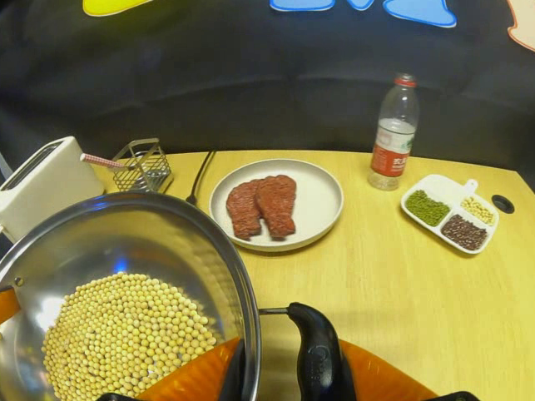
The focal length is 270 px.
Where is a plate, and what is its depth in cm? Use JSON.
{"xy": [319, 193], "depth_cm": 43.0}
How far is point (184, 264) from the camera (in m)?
0.215
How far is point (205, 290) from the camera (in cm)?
20.5
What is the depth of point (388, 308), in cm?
29.1
